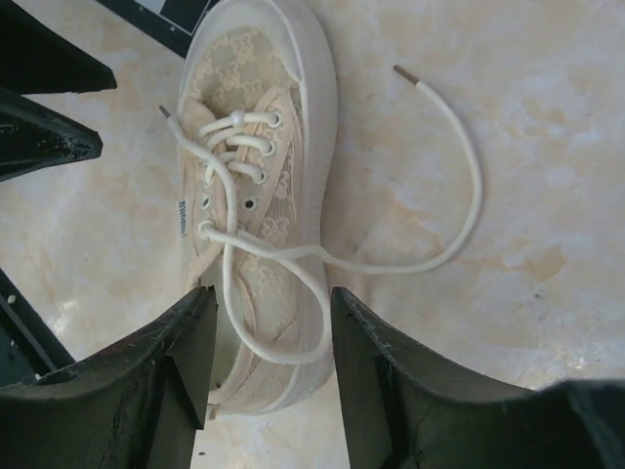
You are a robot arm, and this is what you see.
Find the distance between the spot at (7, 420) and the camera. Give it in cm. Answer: 4.1 cm
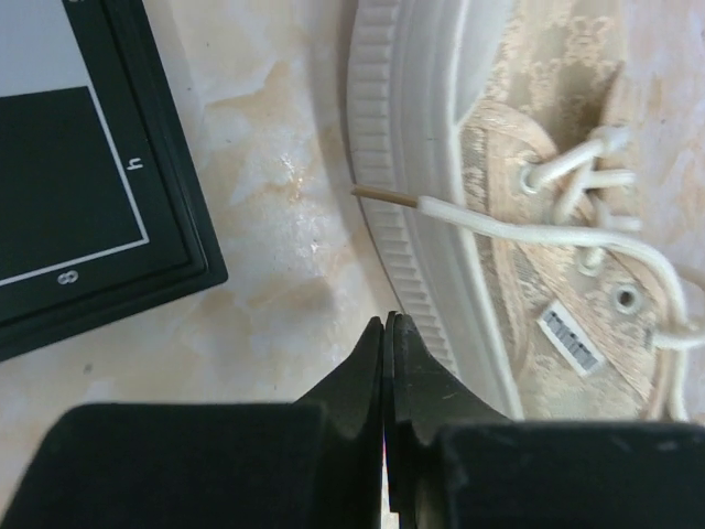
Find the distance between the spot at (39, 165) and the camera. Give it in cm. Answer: 10.5 cm
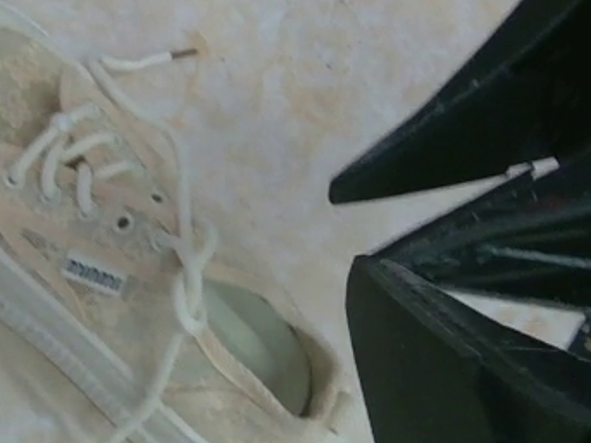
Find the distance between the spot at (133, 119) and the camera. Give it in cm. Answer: 31.3 cm
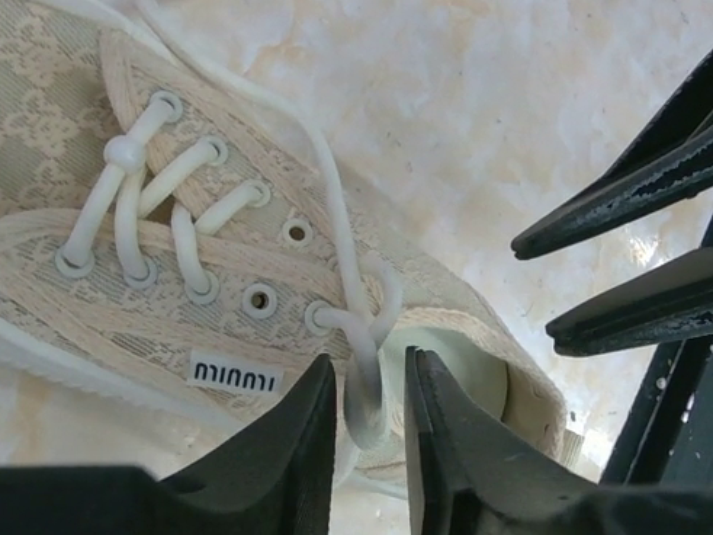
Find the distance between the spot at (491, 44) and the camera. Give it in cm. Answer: 28.7 cm
